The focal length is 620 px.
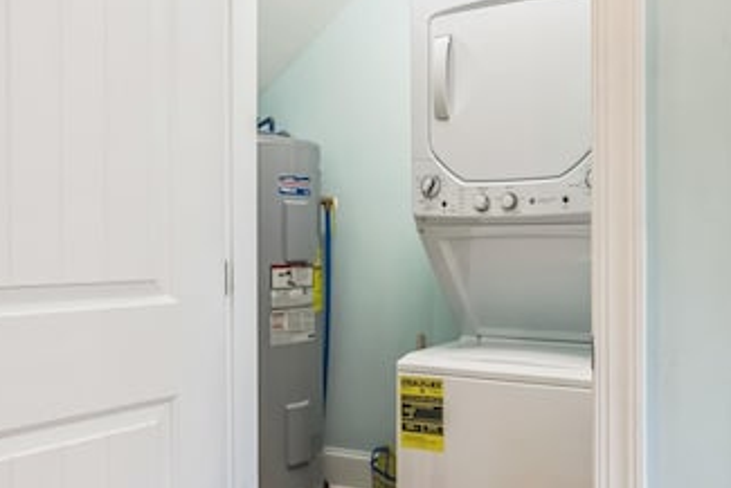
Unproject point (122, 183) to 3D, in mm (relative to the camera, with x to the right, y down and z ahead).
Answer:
(-393, -104, 1147)

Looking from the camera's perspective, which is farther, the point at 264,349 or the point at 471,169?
the point at 264,349

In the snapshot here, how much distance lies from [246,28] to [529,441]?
1131mm

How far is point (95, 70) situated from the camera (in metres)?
1.11

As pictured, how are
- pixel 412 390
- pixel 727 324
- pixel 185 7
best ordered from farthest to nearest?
1. pixel 412 390
2. pixel 185 7
3. pixel 727 324

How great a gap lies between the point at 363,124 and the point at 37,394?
189 cm

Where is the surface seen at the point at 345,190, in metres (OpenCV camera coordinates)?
(-0.06, -0.24, 2.78)

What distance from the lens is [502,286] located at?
1.78 metres

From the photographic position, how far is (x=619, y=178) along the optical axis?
2.77 ft

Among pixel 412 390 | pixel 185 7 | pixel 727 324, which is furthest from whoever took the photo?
pixel 412 390

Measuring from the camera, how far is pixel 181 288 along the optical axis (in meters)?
1.24

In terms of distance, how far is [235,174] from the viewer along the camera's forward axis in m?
1.36

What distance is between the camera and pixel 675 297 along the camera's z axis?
2.76 feet

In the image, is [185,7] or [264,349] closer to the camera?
[185,7]

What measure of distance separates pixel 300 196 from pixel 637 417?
1.85 metres

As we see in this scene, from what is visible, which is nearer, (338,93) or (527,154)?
(527,154)

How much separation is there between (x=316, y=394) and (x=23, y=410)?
165 centimetres

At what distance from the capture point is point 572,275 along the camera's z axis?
1640 mm

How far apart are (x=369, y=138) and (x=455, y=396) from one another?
4.71 ft

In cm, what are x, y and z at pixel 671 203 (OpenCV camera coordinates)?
(45, -6, 84)

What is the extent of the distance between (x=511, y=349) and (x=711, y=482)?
92cm

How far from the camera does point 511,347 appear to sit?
176 centimetres

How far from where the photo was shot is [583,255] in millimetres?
1607
